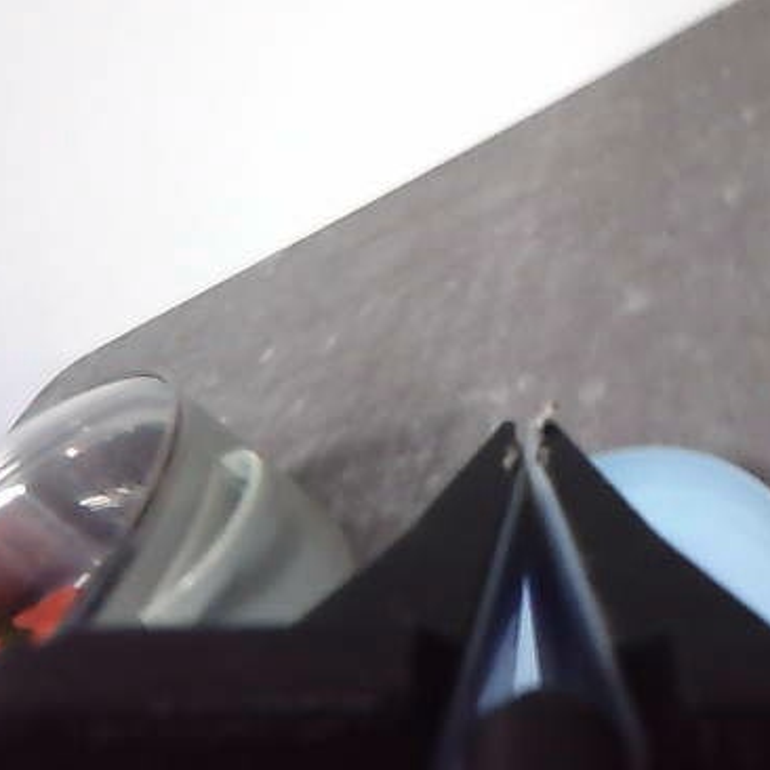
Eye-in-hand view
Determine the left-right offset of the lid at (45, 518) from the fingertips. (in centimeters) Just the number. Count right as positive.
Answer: -24.0
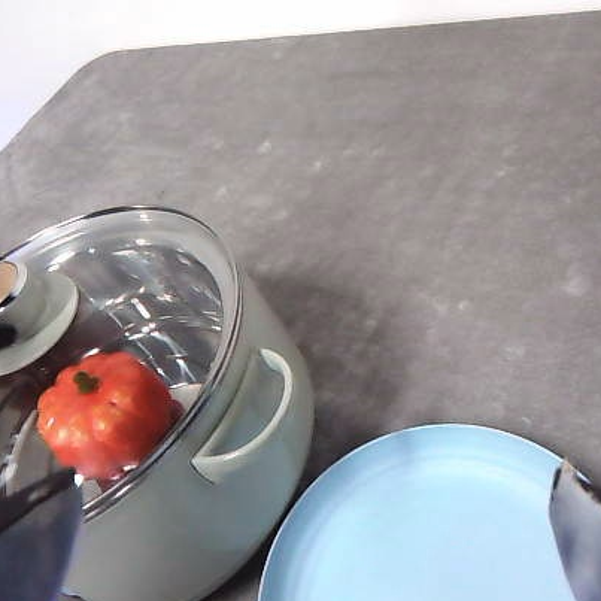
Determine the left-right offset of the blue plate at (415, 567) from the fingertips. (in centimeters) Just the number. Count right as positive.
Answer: +5.5
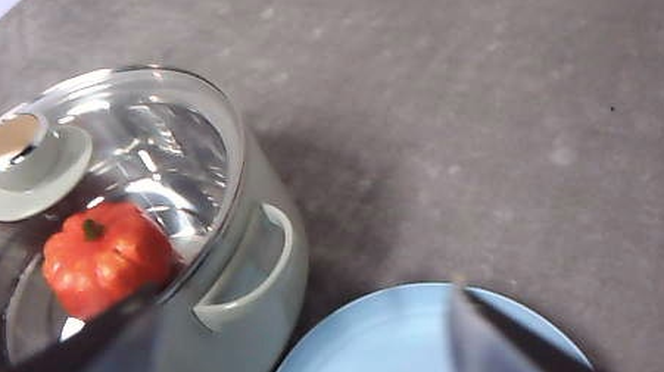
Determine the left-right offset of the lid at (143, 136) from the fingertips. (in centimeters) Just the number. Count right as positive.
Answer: -11.5
